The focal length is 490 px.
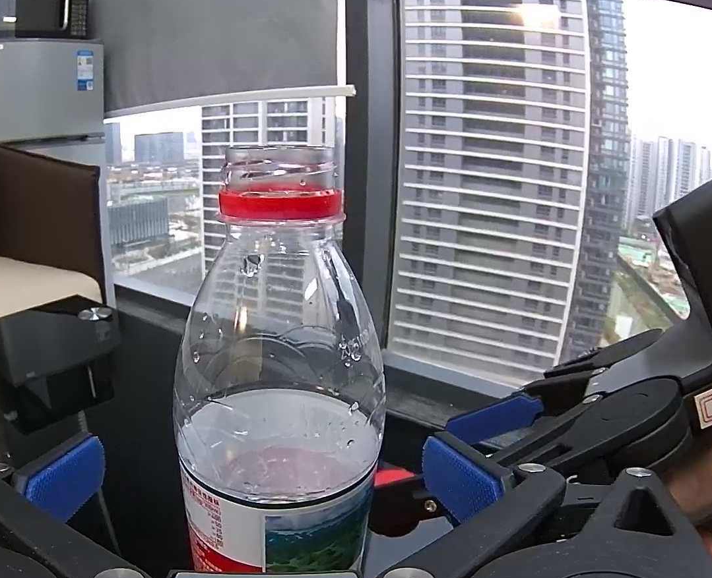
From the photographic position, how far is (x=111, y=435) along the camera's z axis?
0.30m

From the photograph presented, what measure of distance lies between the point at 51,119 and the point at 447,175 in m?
1.24

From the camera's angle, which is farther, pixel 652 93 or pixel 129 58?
pixel 129 58

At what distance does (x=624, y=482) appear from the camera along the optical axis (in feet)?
0.28

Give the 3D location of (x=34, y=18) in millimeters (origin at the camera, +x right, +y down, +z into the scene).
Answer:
(-1047, -977, 1259)

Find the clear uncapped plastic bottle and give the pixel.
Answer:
(280, 387)

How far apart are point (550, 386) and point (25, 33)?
5.971 ft

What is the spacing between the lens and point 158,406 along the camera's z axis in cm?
33.9

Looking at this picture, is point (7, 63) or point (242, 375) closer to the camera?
point (242, 375)

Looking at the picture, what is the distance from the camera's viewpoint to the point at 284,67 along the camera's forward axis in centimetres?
118.2

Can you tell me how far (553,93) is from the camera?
41.35 inches

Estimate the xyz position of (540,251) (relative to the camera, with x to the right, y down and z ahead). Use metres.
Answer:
(0.450, -0.095, 1.146)

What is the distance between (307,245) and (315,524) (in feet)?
0.26

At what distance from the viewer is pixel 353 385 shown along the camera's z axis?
0.432ft

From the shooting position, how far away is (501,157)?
1.15 m

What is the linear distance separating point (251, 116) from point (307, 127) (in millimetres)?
190

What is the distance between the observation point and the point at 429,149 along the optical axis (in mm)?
1238

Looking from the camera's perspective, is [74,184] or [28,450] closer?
[28,450]
